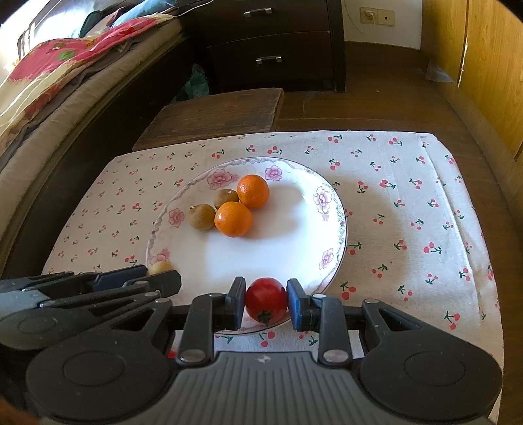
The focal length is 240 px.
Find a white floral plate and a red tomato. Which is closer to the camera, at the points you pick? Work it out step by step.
White floral plate: at (296, 236), depth: about 22.4 cm
Red tomato: at (265, 297), depth: about 12.2 cm
Compare the depths: 12.2 < 22.4
Closer: red tomato
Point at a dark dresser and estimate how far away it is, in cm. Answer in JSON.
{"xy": [289, 44], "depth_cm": 67.8}
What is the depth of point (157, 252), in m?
0.22
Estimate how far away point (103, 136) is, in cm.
43.1
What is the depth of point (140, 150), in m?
0.40
